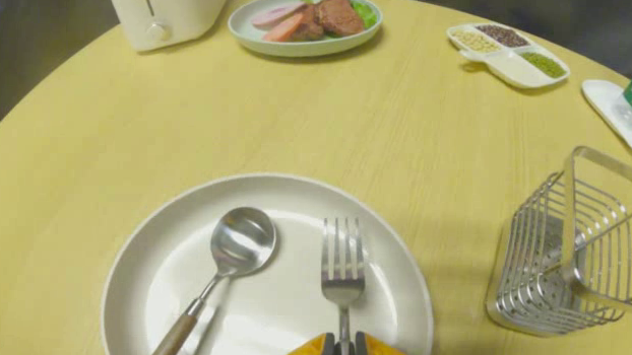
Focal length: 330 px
depth from camera for the white plate at (393, 275)
Tell me briefly.
8.0 inches from the camera.
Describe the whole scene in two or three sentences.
A round yellowish table holds a large pale plate with a spoon and a fork on it, and the gripper's orange-yellow tips are at the fork's handle. A metal wire basket stands to the right. Farther back are an oval dish of food, a divided dish with small grains or beans, and part of a white appliance.
please estimate depth for the spoon at (200, 305)
Tell me briefly.
It's roughly 7.7 inches from the lens.
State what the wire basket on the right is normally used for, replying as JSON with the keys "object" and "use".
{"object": "wire basket", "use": "holding or draining small items such as utensils or food"}
Is point (249, 220) nearer the camera than point (620, 303), or is it the reverse? Tell me briefly.
The closer one is point (620, 303).
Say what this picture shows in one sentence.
It shows a gripper at the handle of a fork that is on a plate beside a spoon, with a wire basket and dishes of food around it on a table.
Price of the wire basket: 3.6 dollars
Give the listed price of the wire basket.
3.6 dollars
